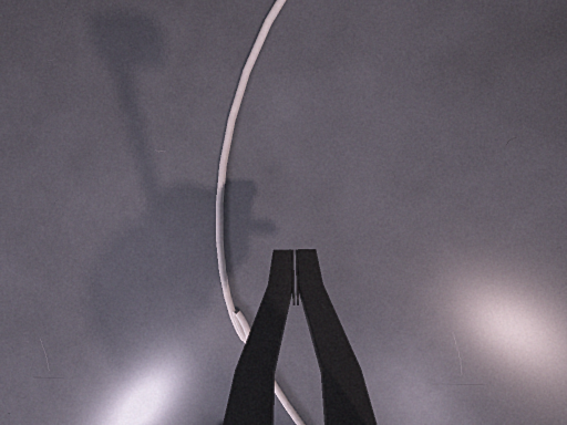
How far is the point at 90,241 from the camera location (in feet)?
0.794

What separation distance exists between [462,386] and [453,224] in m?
0.123

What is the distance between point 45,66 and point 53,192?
0.114 metres

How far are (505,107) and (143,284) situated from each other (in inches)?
12.47

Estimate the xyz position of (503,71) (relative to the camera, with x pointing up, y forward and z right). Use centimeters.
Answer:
(9.5, 17.4, 14.8)

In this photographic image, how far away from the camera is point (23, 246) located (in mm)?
256

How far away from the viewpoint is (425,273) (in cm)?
19.2

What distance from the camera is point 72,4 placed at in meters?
0.227

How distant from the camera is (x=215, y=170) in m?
0.215

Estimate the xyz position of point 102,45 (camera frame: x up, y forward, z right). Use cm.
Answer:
(14.5, 22.5, -15.8)

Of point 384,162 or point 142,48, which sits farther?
point 142,48

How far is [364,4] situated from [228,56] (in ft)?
0.353

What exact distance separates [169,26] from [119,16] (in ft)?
0.161

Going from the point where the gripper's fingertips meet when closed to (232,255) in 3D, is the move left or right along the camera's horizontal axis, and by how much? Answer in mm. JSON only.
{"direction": "left", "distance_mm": 49}

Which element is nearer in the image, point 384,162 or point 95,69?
point 384,162

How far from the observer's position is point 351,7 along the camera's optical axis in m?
0.188

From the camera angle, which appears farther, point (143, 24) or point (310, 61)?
point (143, 24)

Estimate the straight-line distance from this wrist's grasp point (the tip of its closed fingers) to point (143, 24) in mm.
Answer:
233

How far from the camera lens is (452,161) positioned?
184mm

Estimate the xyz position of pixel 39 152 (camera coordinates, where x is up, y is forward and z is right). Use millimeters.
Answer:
(57, 244, -232)

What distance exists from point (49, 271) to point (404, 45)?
369 mm

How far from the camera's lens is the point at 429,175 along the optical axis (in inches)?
7.36

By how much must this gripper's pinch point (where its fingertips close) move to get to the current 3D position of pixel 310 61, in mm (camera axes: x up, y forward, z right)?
(136, 60, 15)

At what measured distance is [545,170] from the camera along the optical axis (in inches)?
6.85
